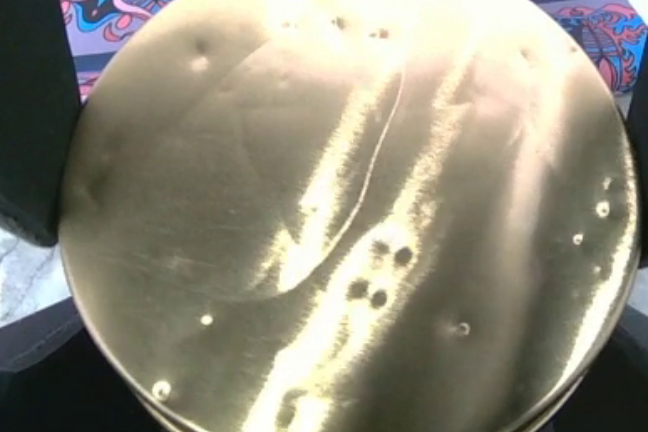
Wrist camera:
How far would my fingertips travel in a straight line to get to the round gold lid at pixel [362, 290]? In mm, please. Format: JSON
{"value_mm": 67}
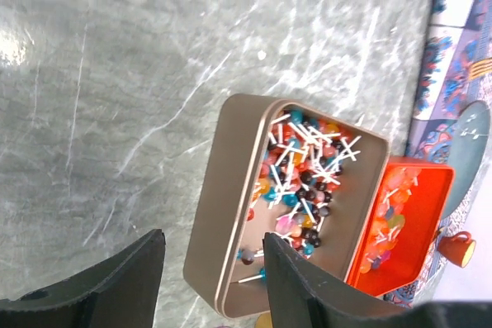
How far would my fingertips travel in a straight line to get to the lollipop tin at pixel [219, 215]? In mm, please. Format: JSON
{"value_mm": 111}
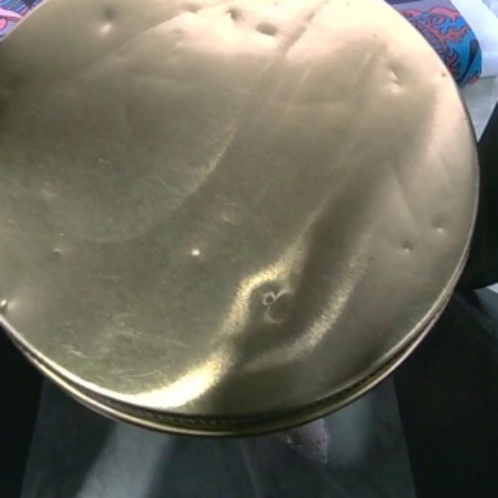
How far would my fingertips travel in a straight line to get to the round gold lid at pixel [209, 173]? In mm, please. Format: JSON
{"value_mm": 65}
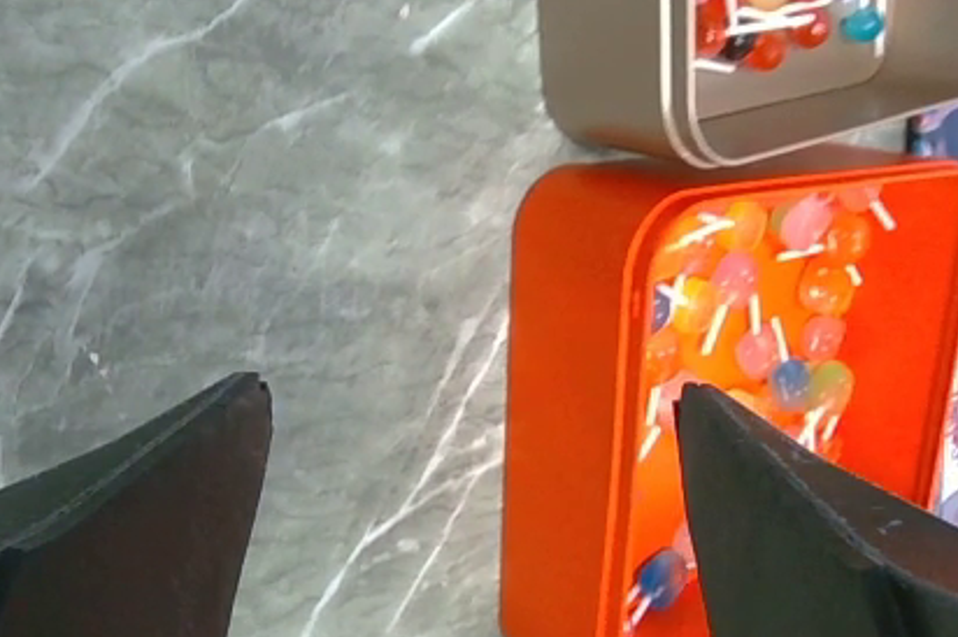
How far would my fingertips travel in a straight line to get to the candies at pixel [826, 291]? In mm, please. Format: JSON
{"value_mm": 269}
